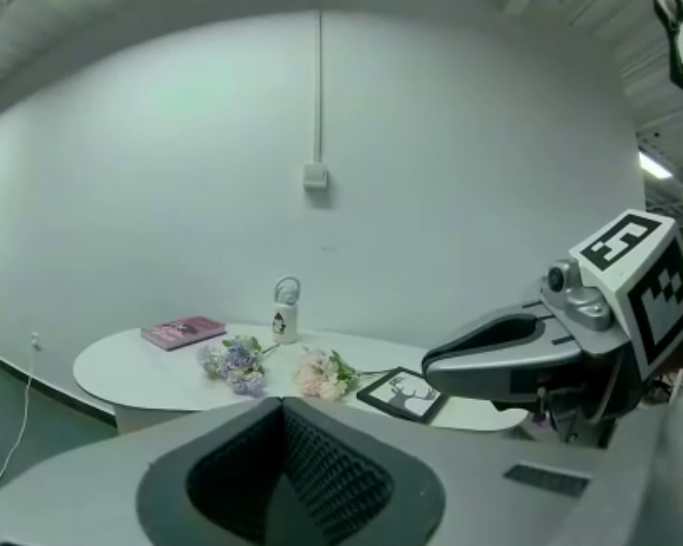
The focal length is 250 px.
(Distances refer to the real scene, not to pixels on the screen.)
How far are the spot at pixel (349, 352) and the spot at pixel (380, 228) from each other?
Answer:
18.2in.
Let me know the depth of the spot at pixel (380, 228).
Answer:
37.2in.
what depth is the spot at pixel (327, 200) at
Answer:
36.4in.
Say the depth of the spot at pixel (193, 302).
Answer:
35.8in.
